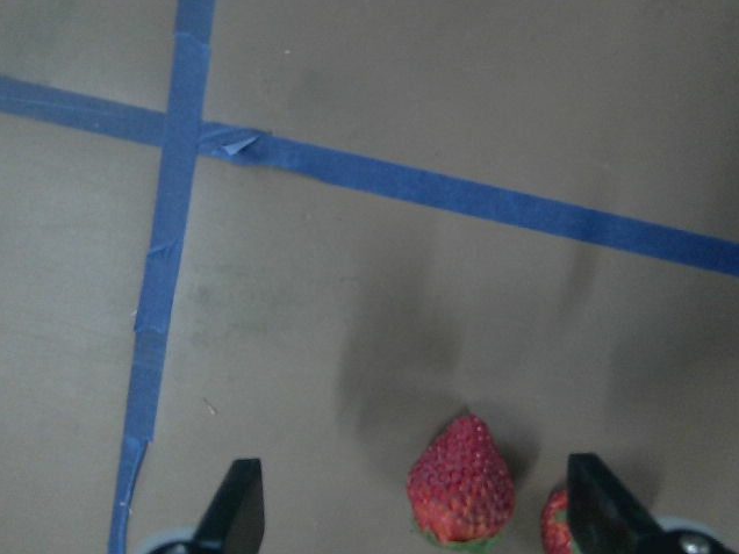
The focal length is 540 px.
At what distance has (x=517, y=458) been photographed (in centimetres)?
18.6

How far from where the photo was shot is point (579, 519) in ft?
0.462

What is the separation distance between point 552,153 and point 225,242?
10.2 centimetres

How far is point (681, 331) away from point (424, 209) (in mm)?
93

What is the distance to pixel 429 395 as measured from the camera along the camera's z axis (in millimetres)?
180

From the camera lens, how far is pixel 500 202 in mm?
163

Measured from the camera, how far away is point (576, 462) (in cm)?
14.1

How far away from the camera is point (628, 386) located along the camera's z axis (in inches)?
7.02

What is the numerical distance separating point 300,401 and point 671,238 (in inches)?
5.05

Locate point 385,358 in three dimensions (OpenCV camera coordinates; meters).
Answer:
(0.005, 0.027, 0.176)

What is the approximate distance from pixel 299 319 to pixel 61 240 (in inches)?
3.02

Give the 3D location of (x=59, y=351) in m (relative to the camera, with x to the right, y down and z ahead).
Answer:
(-0.101, 0.024, 0.175)

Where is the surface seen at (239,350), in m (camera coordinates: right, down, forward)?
(-0.042, 0.024, 0.175)

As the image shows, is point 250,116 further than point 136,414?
No

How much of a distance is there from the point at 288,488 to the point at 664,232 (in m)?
0.149

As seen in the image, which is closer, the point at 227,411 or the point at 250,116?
the point at 250,116

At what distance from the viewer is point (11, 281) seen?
0.555 feet

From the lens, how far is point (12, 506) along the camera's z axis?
0.625 ft

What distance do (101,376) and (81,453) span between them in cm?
3.1

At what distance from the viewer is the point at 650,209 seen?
0.163 m

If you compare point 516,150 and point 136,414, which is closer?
point 516,150
